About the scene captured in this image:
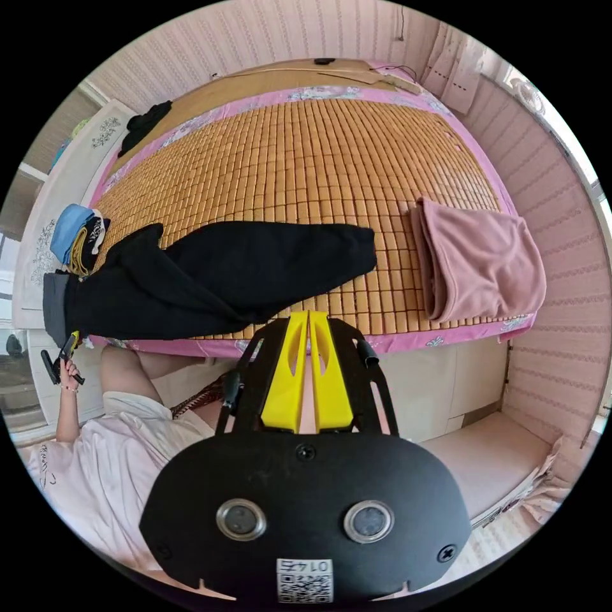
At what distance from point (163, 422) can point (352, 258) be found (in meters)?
0.54

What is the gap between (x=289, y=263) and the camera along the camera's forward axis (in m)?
0.30

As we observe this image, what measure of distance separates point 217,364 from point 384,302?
3.018 ft

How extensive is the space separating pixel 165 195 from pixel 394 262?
2.172 ft

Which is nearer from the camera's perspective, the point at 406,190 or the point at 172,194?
the point at 406,190

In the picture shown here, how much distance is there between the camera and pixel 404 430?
0.77m

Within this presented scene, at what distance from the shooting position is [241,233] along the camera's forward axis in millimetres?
300

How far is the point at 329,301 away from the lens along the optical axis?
308 mm

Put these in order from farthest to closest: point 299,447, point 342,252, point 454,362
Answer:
point 454,362
point 342,252
point 299,447

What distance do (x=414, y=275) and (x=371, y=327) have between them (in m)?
0.13

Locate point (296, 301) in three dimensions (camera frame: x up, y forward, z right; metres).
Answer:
(0.017, 0.305, -0.013)

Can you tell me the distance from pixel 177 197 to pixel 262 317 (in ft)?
1.47

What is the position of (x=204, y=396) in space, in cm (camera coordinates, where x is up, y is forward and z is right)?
(-25.0, 44.4, -29.3)

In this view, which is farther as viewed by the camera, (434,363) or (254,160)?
(434,363)

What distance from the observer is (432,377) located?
761 mm

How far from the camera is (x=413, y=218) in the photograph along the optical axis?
0.916 feet

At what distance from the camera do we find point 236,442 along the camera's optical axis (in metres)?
0.04

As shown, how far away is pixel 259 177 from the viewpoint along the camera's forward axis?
1.125 ft

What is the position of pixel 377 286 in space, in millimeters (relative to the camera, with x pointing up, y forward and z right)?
(44, 300, 129)

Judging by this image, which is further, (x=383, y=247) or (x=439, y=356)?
(x=439, y=356)

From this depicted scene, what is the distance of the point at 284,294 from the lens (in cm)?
29.6

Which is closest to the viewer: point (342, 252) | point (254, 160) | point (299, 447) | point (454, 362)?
point (299, 447)

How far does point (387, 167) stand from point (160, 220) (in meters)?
0.61
